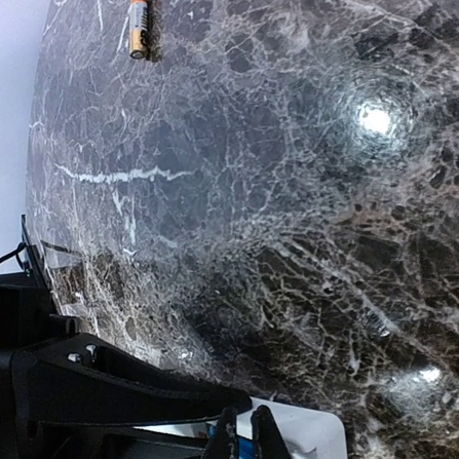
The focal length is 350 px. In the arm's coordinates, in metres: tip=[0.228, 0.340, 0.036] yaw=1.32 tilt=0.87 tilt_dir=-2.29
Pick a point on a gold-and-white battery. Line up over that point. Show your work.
Gold-and-white battery: at (136, 40)
Spot straight below the gripper: (303, 388)
Error right in the image ≈ -0.104 m
Error up in the image ≈ 0.156 m
Image right, in the arm's axes = (cos(yaw), sin(yaw)) = (cos(1.32), sin(1.32)) = (0.248, 0.969)
Image up, in the arm's axes = (-sin(yaw), cos(yaw)) = (-0.969, 0.248)
Move = error right × image right + error up × image up = -0.104 × (0.248, 0.969) + 0.156 × (-0.969, 0.248) = (-0.177, -0.062) m
Target = tip + move = (0.228, 0.340) + (-0.177, -0.062) = (0.051, 0.278) m
Length of the move = √((-0.177)² + (-0.062)²) = 0.188 m
Already lined up (within 0.02 m)? 0.188 ≥ 0.02, so no
